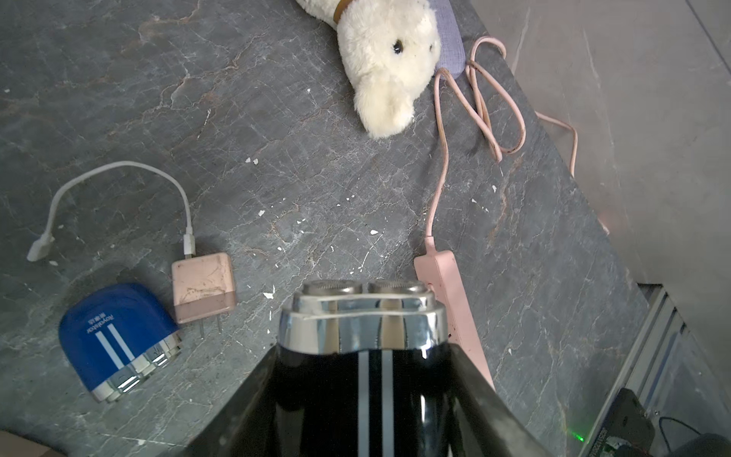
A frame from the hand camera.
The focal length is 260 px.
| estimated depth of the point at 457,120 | 37.6 centimetres |
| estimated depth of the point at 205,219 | 23.5 centimetres |
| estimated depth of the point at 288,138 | 27.9 centimetres |
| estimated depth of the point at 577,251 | 41.1 centimetres |
